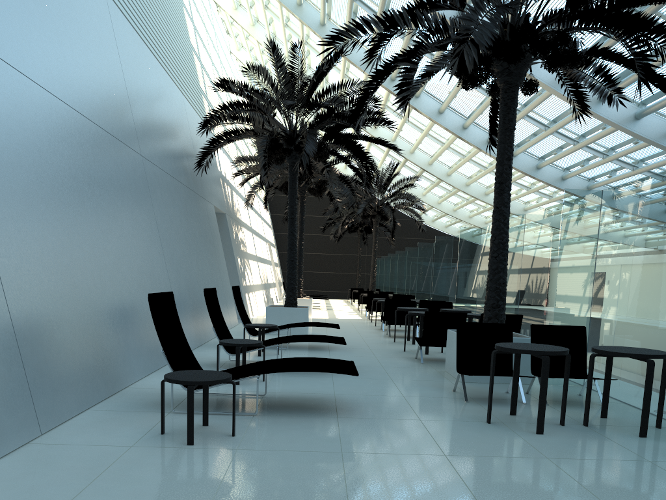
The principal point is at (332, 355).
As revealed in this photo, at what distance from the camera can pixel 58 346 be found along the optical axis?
5.19 meters

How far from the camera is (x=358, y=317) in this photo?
67.6ft

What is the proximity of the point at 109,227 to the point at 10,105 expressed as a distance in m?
2.06

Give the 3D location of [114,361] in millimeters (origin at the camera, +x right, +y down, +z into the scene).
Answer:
(-2481, 61, 6429)

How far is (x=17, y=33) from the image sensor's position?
5.54 metres

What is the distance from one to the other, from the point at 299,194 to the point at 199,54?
5352mm

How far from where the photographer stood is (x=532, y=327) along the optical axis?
23.3ft

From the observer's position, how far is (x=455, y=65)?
628cm

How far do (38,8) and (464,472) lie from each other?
21.4ft

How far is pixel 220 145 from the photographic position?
12.9m

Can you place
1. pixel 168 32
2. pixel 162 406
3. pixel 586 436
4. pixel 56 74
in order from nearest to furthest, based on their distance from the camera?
1. pixel 162 406
2. pixel 586 436
3. pixel 56 74
4. pixel 168 32

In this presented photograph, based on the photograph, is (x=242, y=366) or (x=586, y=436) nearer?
(x=586, y=436)

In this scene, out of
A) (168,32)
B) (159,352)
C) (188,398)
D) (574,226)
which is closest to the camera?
(188,398)

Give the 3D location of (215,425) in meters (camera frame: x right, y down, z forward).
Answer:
(-1.06, 0.63, 5.14)

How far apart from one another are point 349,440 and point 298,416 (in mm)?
894

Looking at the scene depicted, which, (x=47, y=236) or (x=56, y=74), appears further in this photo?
(x=56, y=74)

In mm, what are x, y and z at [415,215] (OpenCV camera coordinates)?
(3903, -6604, 26685)

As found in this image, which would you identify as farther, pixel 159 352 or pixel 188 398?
pixel 159 352

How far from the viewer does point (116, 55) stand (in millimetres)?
8771

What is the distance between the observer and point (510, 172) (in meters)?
7.98

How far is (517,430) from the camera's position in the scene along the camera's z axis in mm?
5368

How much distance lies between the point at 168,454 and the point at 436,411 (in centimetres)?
293

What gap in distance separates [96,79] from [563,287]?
272 inches
